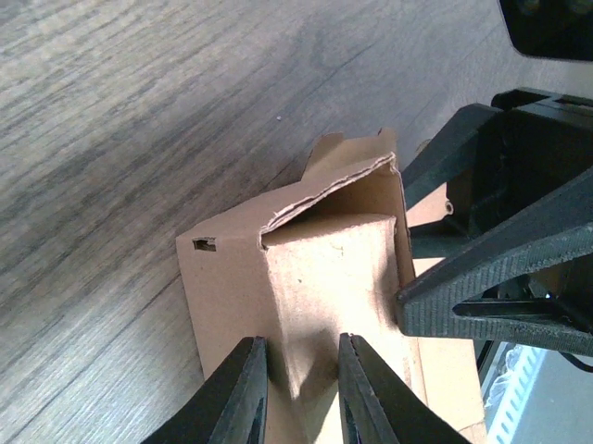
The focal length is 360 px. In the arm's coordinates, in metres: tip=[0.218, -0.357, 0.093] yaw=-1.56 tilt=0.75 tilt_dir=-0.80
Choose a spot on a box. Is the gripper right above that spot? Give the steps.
Box: pixel (303, 264)
Going straight down, the gripper lands at: (302, 357)
Offset right in the image ~ -0.003 m
Offset up in the image ~ 0.024 m
Image right, in the arm's axes = (cos(yaw), sin(yaw)) = (cos(-1.56), sin(-1.56)) = (0.011, -1.000)
Image up, in the arm's axes = (-sin(yaw), cos(yaw)) = (1.000, 0.011)
Move = offset right * image right + offset up * image up = -0.003 * (0.011, -1.000) + 0.024 * (1.000, 0.011) = (0.024, 0.003) m
New position = tip + move = (0.218, -0.357) + (0.024, 0.003) = (0.242, -0.354) m
Length of the move = sqrt(0.024**2 + 0.003**2) = 0.024 m
Lined up (within 0.02 m)? 0.024 >= 0.02, so no
